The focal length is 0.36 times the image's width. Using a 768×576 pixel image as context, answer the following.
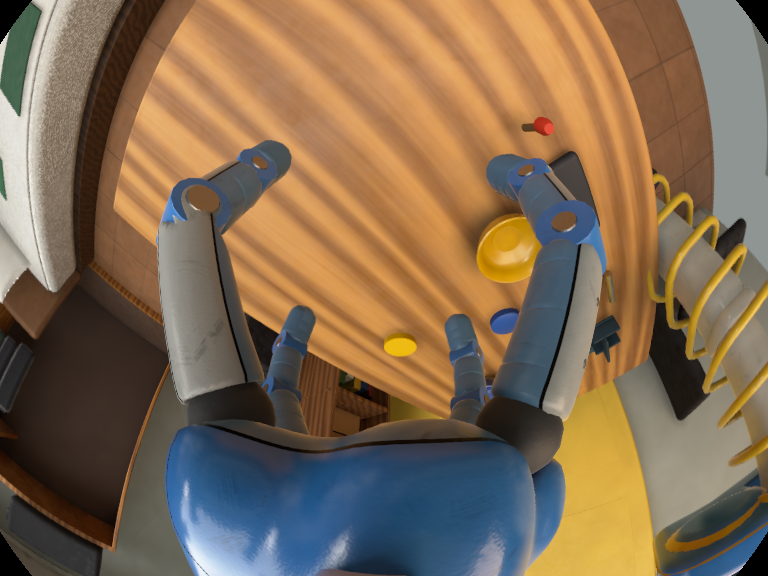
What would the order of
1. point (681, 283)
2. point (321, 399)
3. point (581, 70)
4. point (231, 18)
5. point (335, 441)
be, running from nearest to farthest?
point (335, 441)
point (231, 18)
point (581, 70)
point (681, 283)
point (321, 399)

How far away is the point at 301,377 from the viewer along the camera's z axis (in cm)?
154.4

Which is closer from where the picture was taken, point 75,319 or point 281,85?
point 281,85

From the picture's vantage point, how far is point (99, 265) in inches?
53.53

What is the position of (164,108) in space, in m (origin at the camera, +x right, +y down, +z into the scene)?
(-0.298, -0.244, 0.229)

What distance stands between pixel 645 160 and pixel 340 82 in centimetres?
44.5

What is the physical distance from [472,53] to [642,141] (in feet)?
0.935

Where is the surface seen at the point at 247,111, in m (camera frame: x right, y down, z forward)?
(-0.164, -0.212, 0.253)

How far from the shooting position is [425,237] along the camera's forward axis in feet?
1.233

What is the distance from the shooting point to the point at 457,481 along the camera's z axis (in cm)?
2.4

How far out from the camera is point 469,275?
0.420 meters

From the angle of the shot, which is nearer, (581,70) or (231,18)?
(231,18)

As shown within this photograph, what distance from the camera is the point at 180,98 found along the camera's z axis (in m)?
0.225

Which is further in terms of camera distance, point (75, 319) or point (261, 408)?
point (75, 319)

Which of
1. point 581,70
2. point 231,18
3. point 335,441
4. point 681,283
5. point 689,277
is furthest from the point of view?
point 681,283

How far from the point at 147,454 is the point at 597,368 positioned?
123.18 inches

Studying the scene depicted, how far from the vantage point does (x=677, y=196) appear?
0.293 metres

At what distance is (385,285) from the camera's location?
0.441m

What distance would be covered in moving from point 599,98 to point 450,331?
0.355 metres

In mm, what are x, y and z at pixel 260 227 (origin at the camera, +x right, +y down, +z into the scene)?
(-182, -89, 369)

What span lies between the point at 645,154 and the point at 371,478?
0.500 meters

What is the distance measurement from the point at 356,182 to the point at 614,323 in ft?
1.997

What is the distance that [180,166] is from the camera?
293 millimetres
